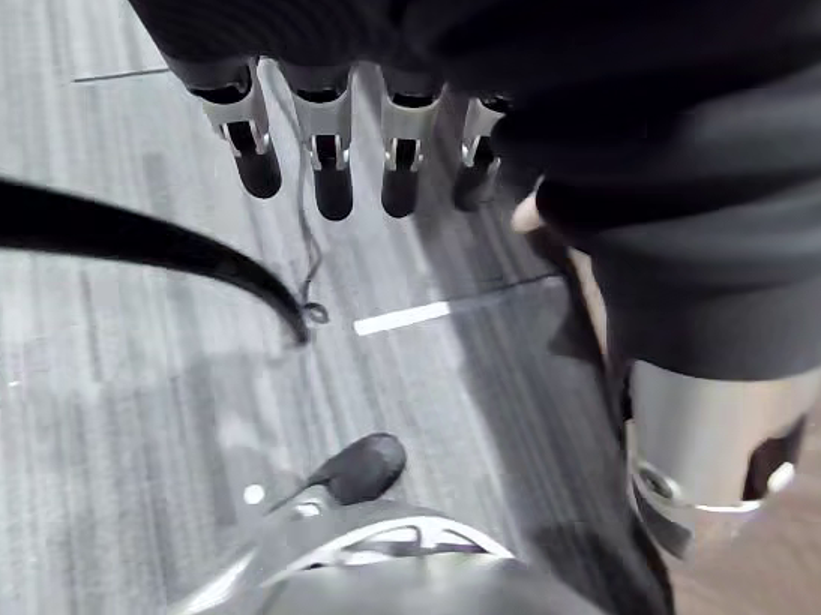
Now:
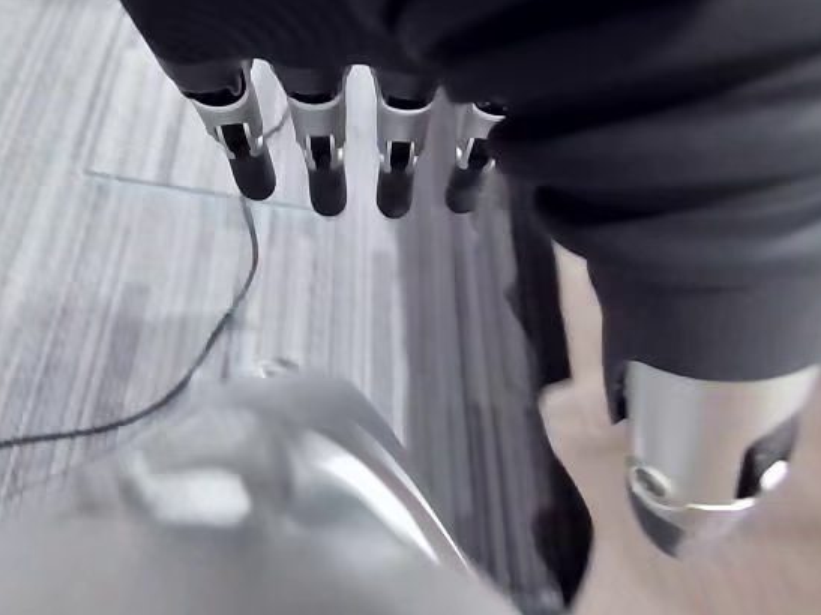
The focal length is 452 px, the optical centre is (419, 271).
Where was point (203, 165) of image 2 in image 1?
hidden
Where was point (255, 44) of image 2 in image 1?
on the gripper
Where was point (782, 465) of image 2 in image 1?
on the gripper
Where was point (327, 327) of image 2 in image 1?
hidden
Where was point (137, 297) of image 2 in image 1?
[189, 170]
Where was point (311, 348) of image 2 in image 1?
hidden
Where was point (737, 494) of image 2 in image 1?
on the gripper
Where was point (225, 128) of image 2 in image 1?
on the gripper
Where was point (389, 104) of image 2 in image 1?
on the gripper
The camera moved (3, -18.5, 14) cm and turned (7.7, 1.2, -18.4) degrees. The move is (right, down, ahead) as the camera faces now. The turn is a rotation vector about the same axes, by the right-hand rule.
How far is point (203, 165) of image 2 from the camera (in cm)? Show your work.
Same point in image 1: hidden, so can't triangulate
Estimated depth ≈ 60.2 cm
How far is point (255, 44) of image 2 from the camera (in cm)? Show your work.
Same point in image 1: it moves with the camera, so can't triangulate
Estimated depth ≈ 8.1 cm
